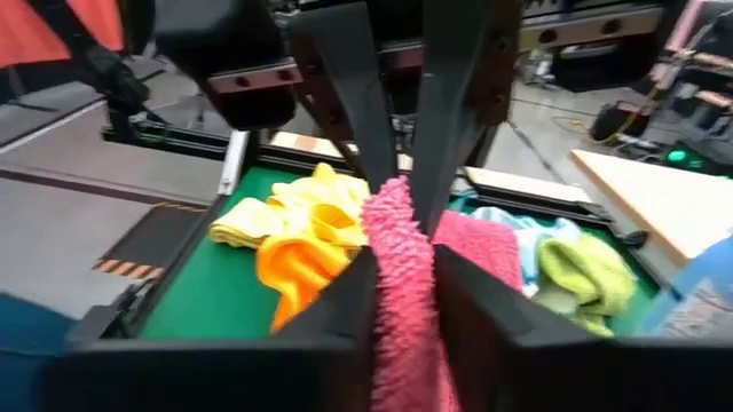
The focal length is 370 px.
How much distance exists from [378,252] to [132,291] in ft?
1.283

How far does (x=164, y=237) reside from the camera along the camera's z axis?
168.1 cm

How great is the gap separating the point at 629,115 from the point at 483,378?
447.2 cm

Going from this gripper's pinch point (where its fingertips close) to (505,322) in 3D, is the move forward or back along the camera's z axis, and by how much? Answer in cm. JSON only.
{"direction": "back", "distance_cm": 4.6}

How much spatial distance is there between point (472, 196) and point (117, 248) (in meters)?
1.539

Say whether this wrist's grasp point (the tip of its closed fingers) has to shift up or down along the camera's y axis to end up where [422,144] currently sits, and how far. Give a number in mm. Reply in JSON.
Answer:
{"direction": "up", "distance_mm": 36}

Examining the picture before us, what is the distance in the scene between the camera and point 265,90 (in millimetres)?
181

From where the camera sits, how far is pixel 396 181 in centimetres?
11.1

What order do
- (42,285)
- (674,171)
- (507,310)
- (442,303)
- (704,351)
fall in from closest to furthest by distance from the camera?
1. (704,351)
2. (507,310)
3. (442,303)
4. (674,171)
5. (42,285)

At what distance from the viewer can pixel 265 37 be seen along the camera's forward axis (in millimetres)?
158

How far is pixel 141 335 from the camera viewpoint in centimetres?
38.4

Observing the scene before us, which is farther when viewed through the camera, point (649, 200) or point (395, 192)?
point (649, 200)

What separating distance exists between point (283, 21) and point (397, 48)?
0.185ft

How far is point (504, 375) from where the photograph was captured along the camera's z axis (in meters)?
0.063

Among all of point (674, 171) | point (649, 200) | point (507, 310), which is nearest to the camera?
point (507, 310)

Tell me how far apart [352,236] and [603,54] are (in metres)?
0.362

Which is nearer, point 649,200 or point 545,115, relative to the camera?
point 649,200

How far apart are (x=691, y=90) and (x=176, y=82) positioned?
4461 mm

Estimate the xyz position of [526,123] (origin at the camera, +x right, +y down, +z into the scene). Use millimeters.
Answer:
(1680, -854, 3896)

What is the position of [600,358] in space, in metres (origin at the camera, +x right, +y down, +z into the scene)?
(0.025, 0.017, 0.040)

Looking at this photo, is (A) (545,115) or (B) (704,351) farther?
(A) (545,115)

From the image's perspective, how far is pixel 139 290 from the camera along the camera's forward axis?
405mm

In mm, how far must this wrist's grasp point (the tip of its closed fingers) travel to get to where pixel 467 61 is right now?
67

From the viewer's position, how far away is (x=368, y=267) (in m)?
0.090

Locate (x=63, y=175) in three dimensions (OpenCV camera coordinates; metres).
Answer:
(-1.626, -0.153, 1.977)

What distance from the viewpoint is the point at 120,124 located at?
27.05 inches

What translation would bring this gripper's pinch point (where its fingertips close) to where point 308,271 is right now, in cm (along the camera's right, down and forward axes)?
(-7.4, 5.5, 29.8)
